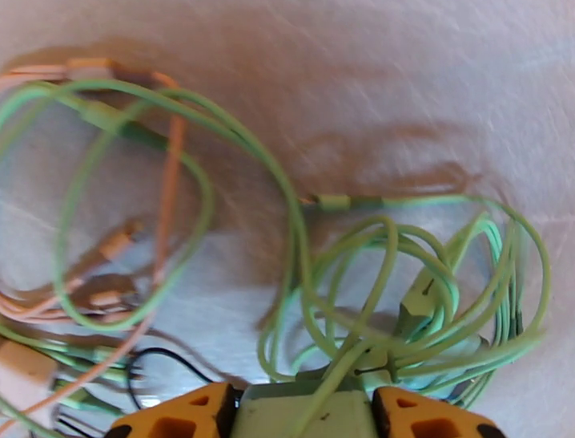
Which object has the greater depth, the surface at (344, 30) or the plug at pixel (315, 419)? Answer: the surface at (344, 30)
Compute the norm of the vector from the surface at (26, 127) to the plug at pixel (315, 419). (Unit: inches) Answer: It comes to 7 inches.
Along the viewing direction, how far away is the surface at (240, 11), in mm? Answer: Estimated at 131 millimetres.
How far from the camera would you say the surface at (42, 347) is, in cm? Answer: It's 12 centimetres away.
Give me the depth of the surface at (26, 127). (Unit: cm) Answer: Estimated at 12 centimetres.
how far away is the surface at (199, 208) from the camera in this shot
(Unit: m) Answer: 0.14 metres or so.
